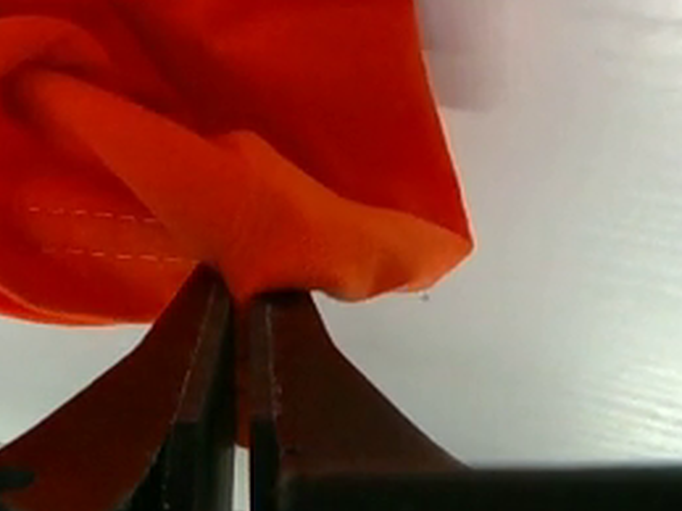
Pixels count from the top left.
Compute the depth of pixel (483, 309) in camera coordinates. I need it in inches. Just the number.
9.1

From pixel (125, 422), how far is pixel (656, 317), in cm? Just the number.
15.4

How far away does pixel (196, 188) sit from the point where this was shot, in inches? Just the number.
5.7

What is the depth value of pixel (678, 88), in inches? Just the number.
7.3

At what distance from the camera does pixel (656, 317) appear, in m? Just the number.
0.219

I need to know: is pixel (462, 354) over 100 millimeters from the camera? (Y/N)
Y

